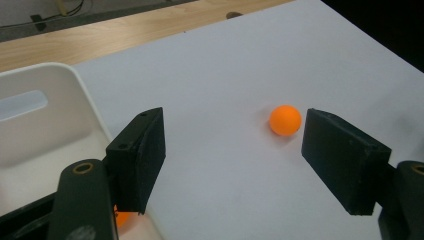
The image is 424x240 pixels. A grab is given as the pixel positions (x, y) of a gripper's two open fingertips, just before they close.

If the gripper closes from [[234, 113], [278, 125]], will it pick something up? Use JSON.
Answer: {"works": false, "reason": "finger_hits_object"}

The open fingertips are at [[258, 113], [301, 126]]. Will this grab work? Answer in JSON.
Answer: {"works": true}

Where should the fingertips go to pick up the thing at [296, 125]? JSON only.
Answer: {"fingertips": [[262, 111], [298, 141]]}

